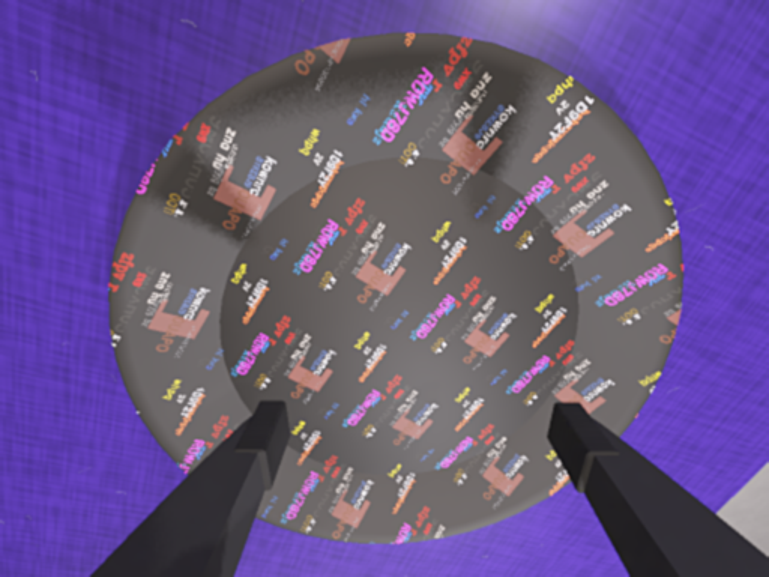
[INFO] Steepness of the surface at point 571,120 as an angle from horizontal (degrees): 24 degrees
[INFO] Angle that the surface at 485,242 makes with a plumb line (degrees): 90 degrees
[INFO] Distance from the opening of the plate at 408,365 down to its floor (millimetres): 17 millimeters
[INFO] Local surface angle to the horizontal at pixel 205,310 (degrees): 23 degrees
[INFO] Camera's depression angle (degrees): 68 degrees
